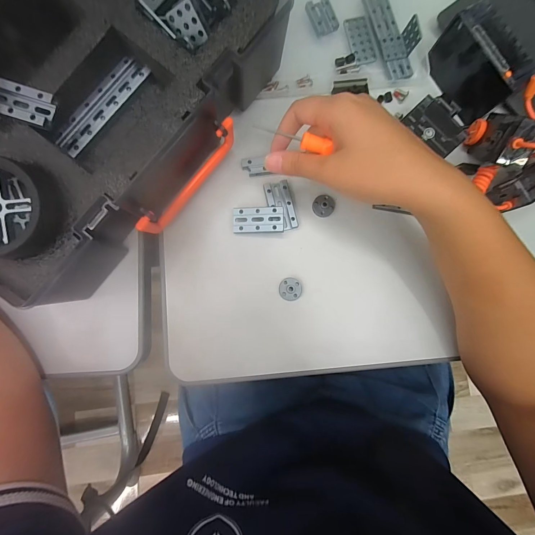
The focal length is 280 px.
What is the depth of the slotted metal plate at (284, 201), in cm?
28.0
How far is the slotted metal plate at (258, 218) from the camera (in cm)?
26.9
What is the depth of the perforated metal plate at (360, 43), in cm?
29.5
